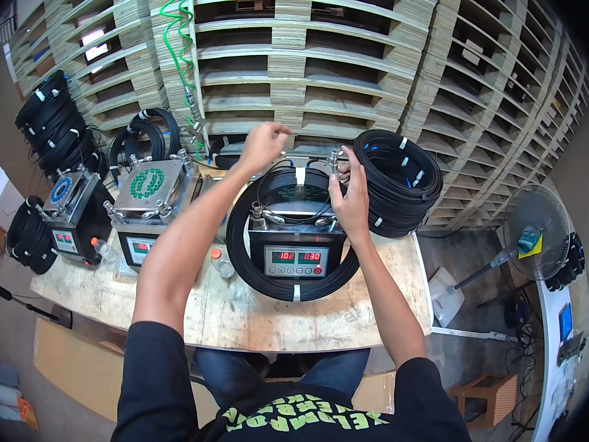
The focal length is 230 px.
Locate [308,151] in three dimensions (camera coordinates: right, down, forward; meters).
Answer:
(0.073, -0.346, 1.087)

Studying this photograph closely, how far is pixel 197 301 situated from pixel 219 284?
8.5 cm

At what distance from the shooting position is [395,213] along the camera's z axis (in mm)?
668

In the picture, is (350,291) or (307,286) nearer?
(307,286)

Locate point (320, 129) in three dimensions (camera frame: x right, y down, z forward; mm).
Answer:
(122, -410, 949)

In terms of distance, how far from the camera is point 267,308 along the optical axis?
0.609m

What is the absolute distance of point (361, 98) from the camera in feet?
3.215

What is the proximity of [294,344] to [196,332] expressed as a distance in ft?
0.925

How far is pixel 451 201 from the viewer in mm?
1512

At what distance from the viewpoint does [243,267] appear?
1.637 feet

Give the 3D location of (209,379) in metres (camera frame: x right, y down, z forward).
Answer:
(-0.247, 0.475, 0.517)

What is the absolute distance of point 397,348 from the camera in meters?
0.334

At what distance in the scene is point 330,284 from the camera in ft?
1.716

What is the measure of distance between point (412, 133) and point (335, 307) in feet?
2.883

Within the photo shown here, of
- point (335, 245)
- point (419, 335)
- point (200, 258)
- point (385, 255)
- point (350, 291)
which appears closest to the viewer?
point (200, 258)

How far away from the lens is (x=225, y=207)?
0.337 meters

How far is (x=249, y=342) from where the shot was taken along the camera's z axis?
0.549 m

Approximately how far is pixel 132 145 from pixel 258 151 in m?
0.847

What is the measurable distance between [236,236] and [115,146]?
84.8 centimetres

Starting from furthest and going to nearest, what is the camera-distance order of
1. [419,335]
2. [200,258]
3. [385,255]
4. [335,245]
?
1. [385,255]
2. [335,245]
3. [419,335]
4. [200,258]

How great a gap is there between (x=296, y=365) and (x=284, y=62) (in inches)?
47.23

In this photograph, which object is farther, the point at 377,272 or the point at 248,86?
the point at 248,86
